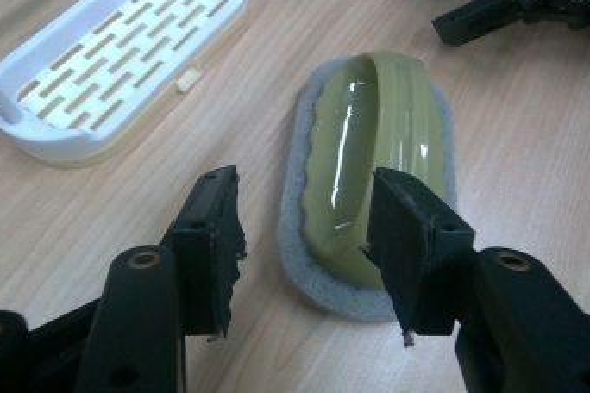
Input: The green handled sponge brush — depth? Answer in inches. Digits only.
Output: 6.5
